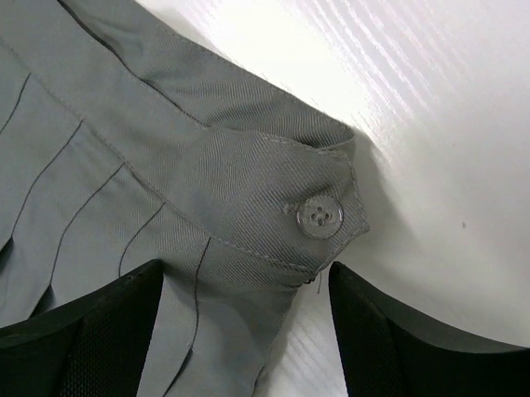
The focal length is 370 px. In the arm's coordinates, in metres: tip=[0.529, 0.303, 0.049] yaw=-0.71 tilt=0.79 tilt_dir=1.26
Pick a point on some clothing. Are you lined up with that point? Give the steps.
Clothing: pixel (115, 146)
Where the gripper would land, going straight down: (244, 267)
Offset right in the picture ≈ -0.083 m
Offset up in the picture ≈ 0.050 m
Picture right, in the arm's axes = (cos(yaw), sin(yaw)) = (cos(-0.71), sin(-0.71)) = (0.758, -0.652)
Picture up, in the arm's axes = (-sin(yaw), cos(yaw)) = (0.652, 0.758)
Move = offset right × picture right + offset up × picture up = -0.083 × (0.758, -0.652) + 0.050 × (0.652, 0.758) = (-0.030, 0.092) m
Goal = tip + move = (0.529, 0.303) + (-0.030, 0.092) = (0.499, 0.395) m
Distance to move = √((-0.030)² + 0.092²) = 0.097 m
Lined up (within 0.02 m)? 0.097 ≥ 0.02, so no
